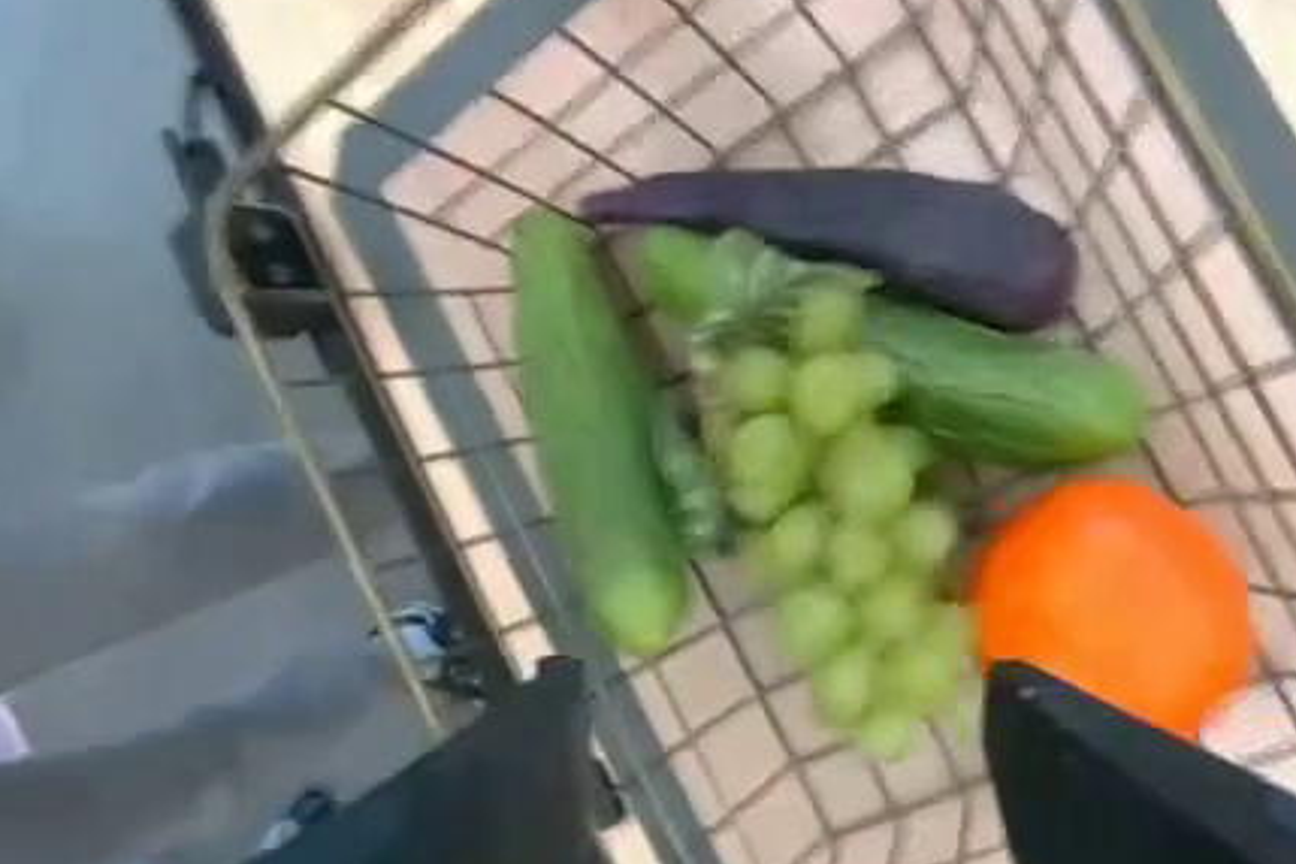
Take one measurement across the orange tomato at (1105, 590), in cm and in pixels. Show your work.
Physical size ≈ 7.2 cm
Endpoints: (985, 547), (1256, 644)
Size in the image = √((1256 - 985)² + (644 - 547)²) = 288 px
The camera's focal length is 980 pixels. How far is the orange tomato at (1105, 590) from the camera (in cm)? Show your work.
Distance = focal length × physical size / size in the image = 980 × 7.2 / 288 = 24.5 cm
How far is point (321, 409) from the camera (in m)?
0.41
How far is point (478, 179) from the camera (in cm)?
36.8
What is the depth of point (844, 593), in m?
0.26
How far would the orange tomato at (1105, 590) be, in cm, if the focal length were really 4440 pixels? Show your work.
Distance = focal length × physical size / size in the image = 4440 × 7.2 / 288 = 111.0 cm
